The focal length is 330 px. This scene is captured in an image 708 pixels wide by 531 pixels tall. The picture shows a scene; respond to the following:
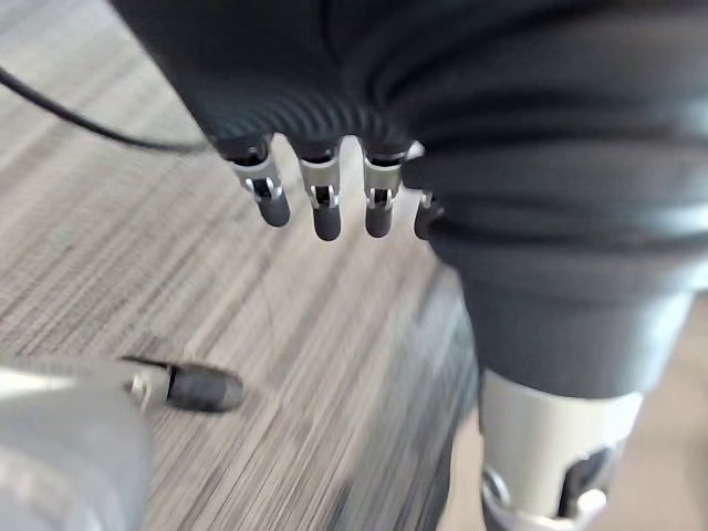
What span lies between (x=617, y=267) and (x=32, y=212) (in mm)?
688

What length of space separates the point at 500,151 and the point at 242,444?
59.6cm

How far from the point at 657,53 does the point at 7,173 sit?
0.72 meters

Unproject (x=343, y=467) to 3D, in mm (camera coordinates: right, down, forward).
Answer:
(-34, 325, 577)

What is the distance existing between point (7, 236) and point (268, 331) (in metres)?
0.39

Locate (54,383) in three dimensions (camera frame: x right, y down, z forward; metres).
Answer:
(-0.234, 0.079, 0.253)

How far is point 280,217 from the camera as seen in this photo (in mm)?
180

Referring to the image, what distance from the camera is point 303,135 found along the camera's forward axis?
81 mm

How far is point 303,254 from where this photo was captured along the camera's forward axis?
0.63 m

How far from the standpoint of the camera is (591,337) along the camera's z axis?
48mm

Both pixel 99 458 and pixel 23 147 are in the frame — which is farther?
pixel 23 147

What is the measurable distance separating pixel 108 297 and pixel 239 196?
259 mm

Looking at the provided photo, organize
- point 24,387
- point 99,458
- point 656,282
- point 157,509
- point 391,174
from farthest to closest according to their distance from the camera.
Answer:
point 157,509 > point 24,387 > point 99,458 > point 391,174 > point 656,282

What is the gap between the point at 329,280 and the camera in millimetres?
641

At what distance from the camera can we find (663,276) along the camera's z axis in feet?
0.14

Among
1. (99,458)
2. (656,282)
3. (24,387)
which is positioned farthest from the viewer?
(24,387)

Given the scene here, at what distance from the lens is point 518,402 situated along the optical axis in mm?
59

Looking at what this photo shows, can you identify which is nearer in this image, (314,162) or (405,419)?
(314,162)

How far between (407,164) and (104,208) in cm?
62.5

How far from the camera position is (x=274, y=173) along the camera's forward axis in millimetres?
142

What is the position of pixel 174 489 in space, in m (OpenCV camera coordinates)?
(-0.274, 0.305, 0.486)

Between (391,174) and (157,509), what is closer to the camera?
(391,174)

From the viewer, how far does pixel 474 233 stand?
0.06 metres
